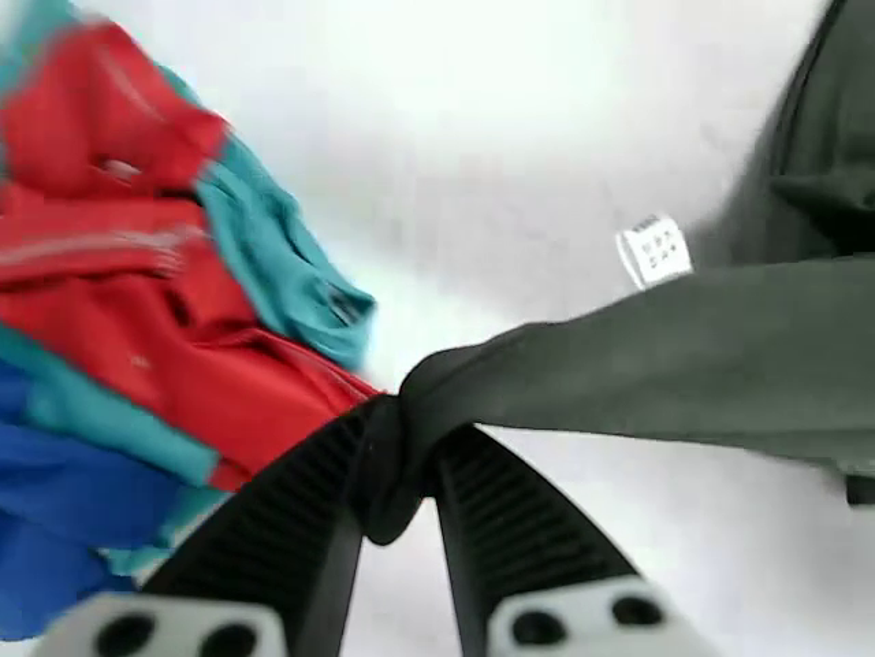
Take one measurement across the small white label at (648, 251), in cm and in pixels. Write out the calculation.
True size ≈ 2.5 cm
Endpoints: (622, 261), (683, 239)
Size in pixels = √((683 - 622)² + (261 - 239)²) = 65 px
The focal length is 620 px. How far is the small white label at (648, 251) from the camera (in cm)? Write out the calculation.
Depth = focal length × true size / size in pixels = 620 × 2.5 / 65 = 23.8 cm
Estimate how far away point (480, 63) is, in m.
0.24
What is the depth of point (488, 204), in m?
0.25
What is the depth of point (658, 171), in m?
0.24
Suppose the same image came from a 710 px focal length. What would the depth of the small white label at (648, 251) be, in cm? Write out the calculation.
Depth = focal length × true size / size in pixels = 710 × 2.5 / 65 = 27.3 cm
